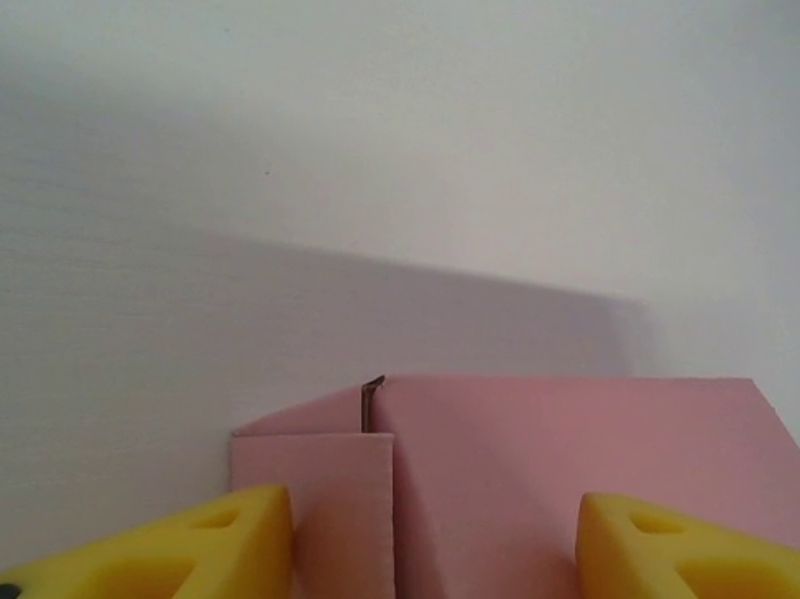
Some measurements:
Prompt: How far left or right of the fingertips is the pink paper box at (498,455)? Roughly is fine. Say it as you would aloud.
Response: Seven millimetres right.

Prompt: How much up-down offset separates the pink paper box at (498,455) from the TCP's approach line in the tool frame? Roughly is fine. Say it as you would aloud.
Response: Six millimetres up.

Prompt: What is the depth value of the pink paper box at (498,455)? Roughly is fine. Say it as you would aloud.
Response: Ninety-seven millimetres.

